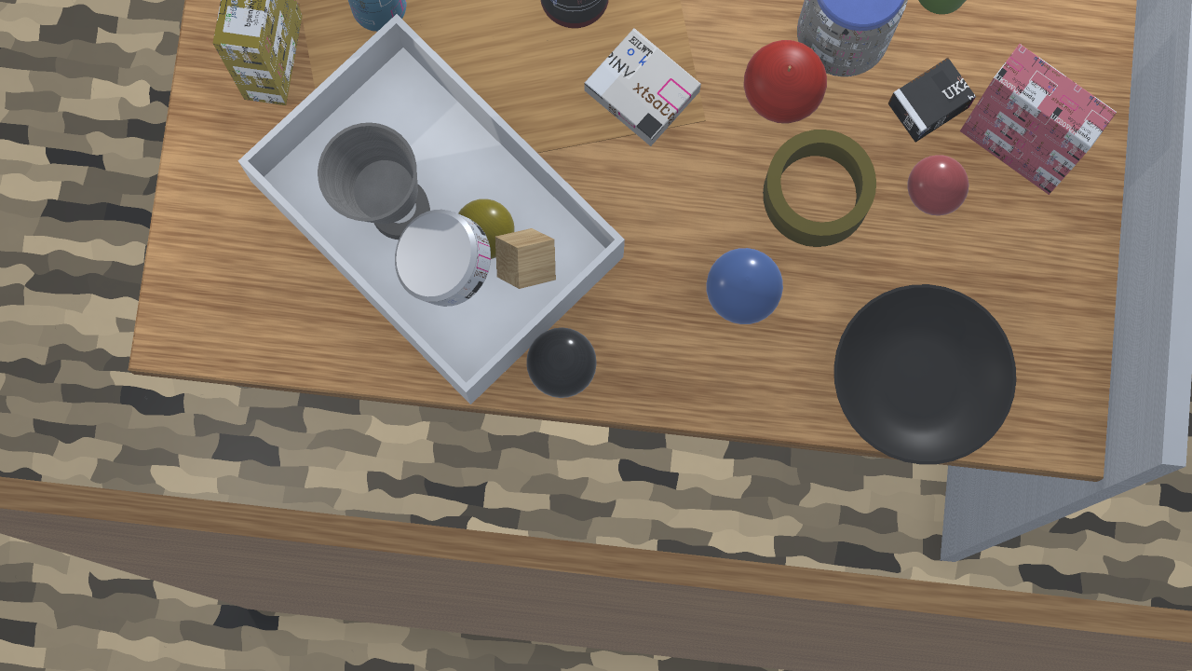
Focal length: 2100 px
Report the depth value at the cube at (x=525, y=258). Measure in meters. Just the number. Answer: 1.91
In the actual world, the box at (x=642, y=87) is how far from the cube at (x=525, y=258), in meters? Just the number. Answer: 0.21
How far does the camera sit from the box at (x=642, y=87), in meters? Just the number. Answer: 1.99
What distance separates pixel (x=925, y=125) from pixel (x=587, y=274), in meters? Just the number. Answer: 0.35
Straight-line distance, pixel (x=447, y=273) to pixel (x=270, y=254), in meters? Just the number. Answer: 0.20
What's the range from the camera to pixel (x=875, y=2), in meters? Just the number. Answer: 1.88
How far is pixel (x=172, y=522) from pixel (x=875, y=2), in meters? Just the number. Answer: 0.85
